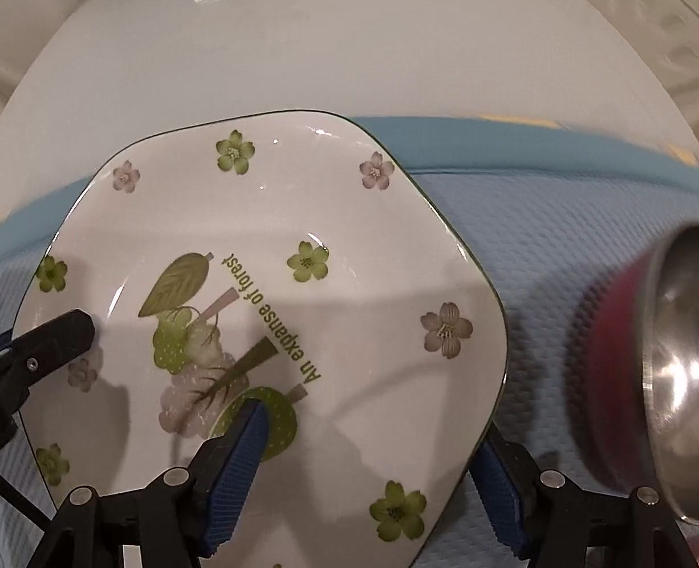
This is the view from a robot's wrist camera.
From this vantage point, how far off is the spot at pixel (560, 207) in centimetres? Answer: Around 14.4 cm.
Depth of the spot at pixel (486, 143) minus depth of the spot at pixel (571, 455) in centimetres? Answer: Around 4.0 cm.
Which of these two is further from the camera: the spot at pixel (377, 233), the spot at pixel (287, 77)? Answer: The spot at pixel (287, 77).
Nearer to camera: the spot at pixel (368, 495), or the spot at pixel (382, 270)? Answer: The spot at pixel (368, 495).
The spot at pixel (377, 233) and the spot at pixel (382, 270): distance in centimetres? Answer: Around 1.3 cm.
